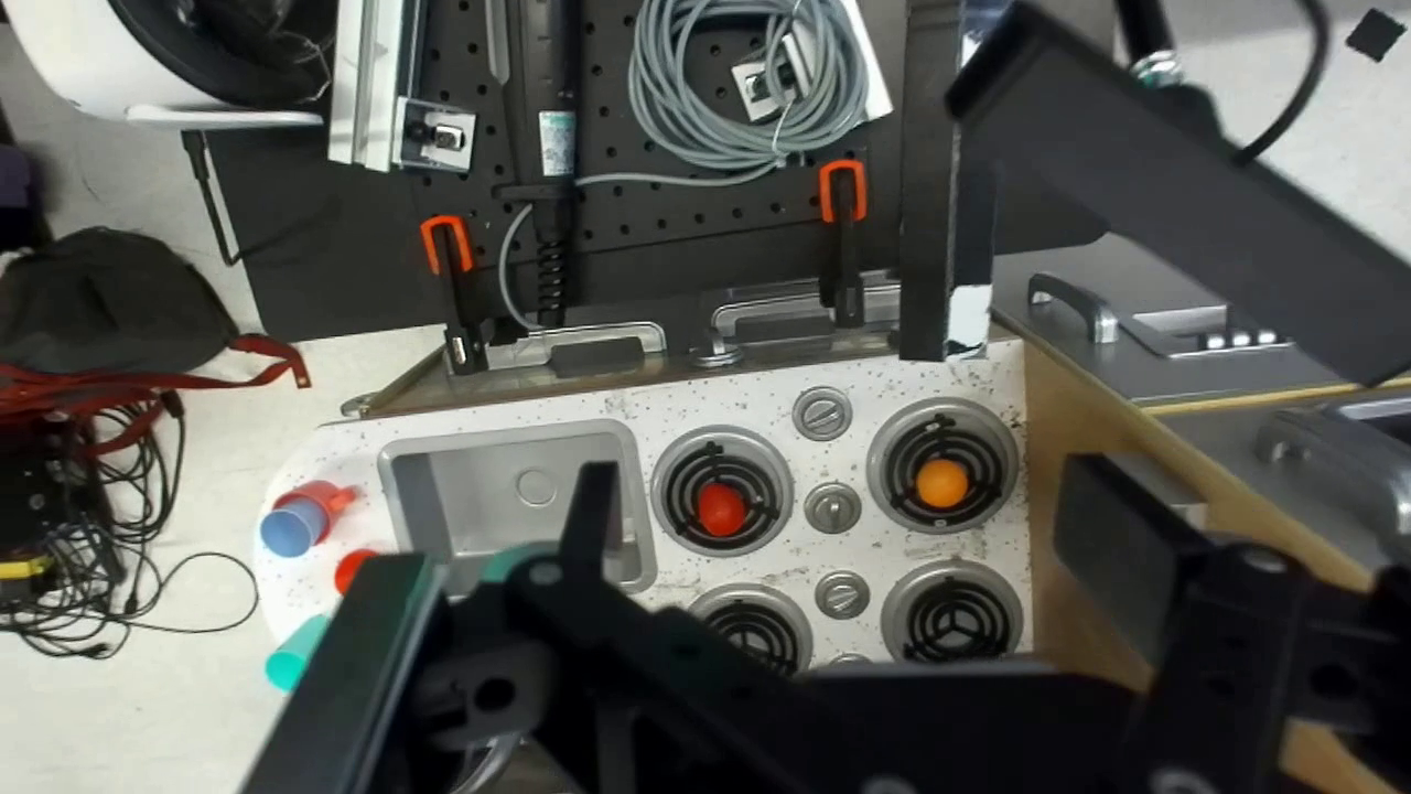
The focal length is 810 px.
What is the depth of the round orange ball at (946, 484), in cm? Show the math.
Real span ≈ 4.7 cm
Edges: (915, 484), (970, 484)
Apparent span = 970 - 915 = 55 px
Distance from the camera = focal length · real span / apparent span = 810 · 4.7 / 55 = 69.2 cm
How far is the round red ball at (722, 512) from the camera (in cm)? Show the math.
Real span ≈ 4.8 cm
Edges: (722, 483), (722, 537)
Apparent span = 537 - 483 = 54 px
Distance from the camera = focal length · real span / apparent span = 810 · 4.8 / 54 = 72.0 cm
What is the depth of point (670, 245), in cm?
54.9
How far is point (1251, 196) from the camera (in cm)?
22.4
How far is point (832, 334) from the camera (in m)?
0.79
